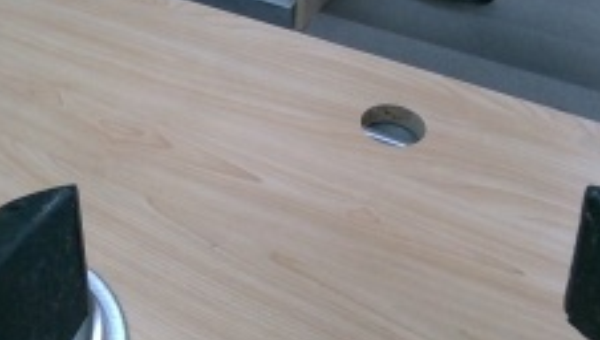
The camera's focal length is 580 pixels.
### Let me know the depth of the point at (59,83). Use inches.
17.9 in

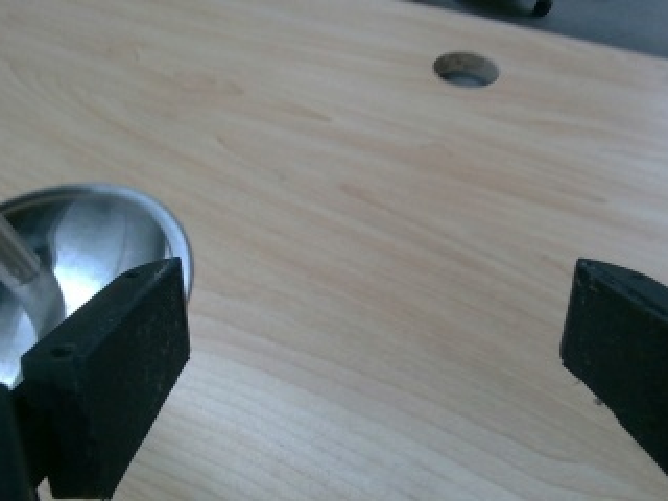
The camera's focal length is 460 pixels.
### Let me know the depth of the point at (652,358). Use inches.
2.9 in

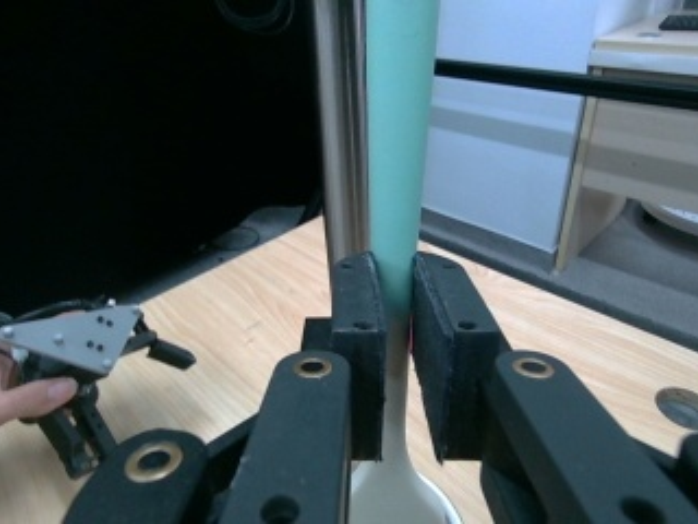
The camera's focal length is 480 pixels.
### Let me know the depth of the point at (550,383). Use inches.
2.6 in

